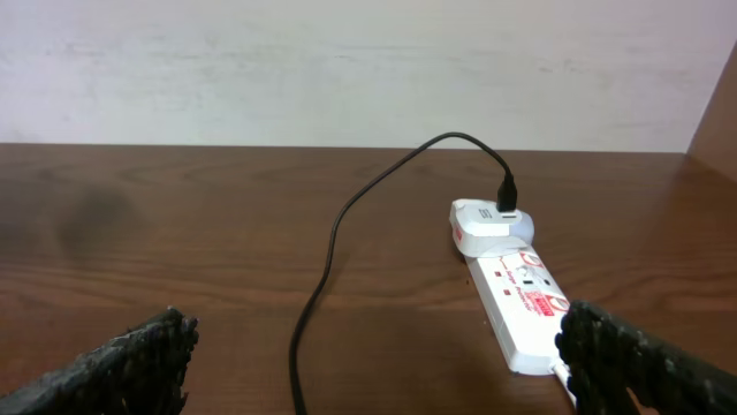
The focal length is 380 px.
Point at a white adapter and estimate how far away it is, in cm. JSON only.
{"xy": [523, 299], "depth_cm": 29.8}
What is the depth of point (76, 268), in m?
0.355
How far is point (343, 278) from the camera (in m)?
0.351
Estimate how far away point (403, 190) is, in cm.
49.8
